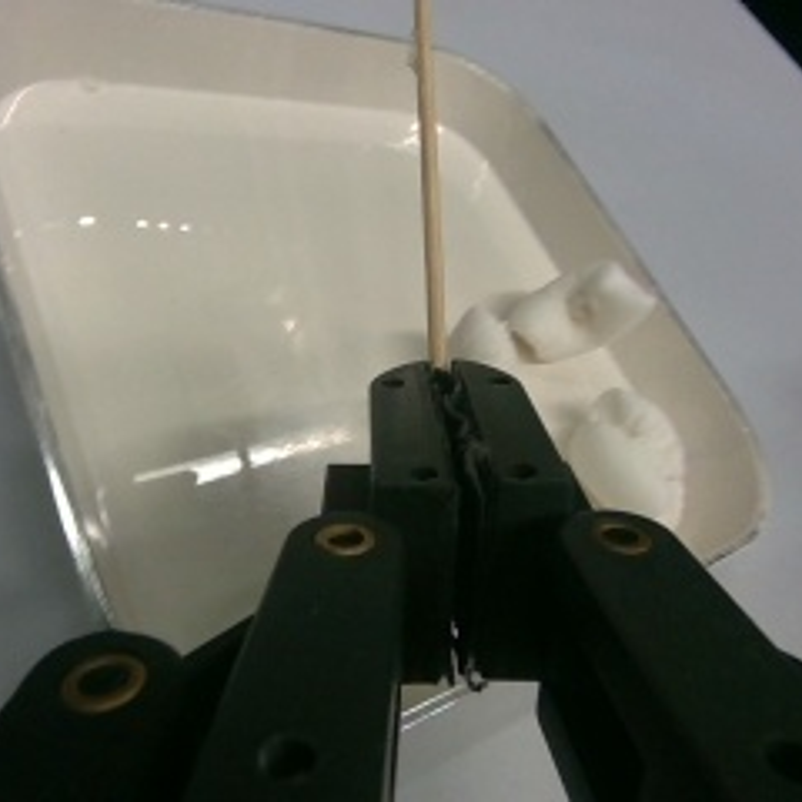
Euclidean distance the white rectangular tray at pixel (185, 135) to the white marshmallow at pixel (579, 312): 97 mm
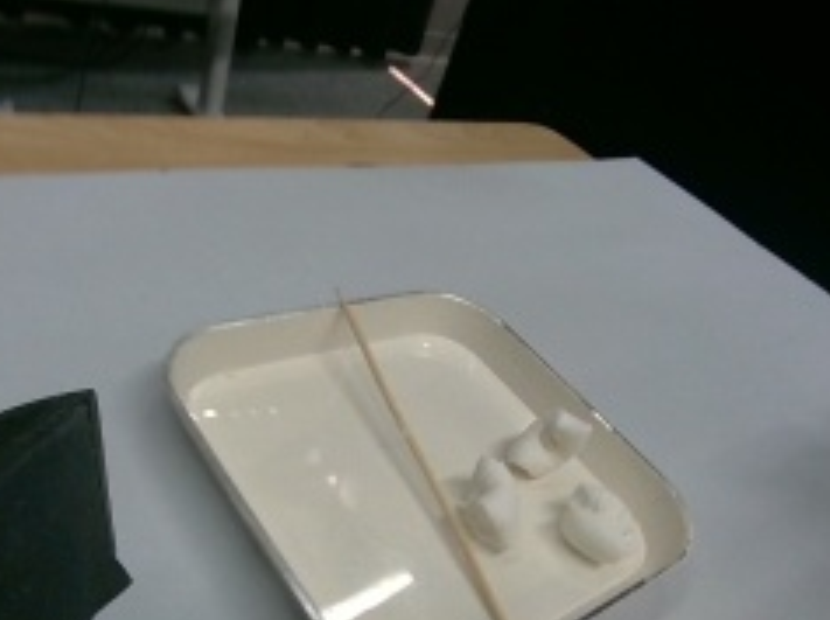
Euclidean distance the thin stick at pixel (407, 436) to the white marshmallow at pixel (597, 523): 73 mm
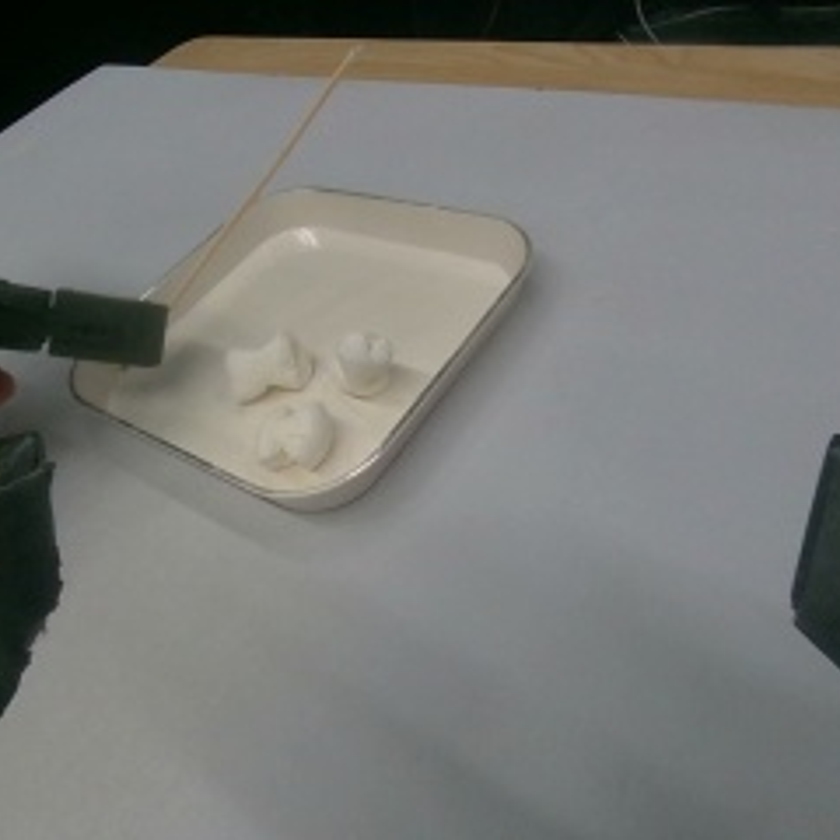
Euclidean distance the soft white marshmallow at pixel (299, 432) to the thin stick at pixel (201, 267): 127 mm
